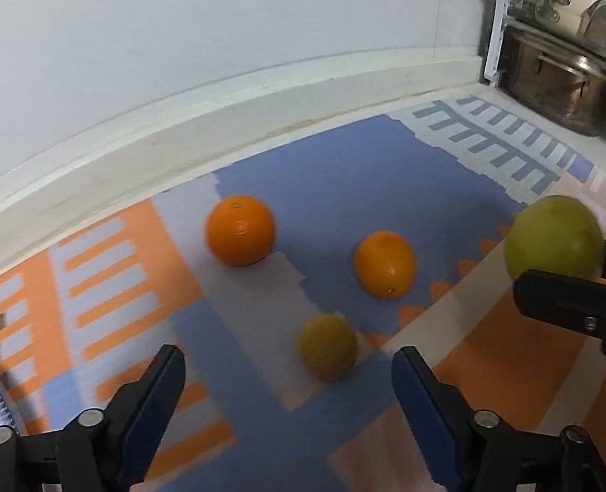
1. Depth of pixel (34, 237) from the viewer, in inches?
Close to 8.1 in.
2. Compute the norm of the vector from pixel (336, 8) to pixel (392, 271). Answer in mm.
Best guess: 264 mm.
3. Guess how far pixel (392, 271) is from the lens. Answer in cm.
Roughly 16.1 cm.
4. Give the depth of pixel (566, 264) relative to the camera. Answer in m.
Pixel (566, 264) sits about 0.097 m away.
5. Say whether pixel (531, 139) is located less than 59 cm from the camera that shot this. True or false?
True
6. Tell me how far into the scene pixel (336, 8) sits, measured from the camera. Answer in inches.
Somewhere near 10.6 in.
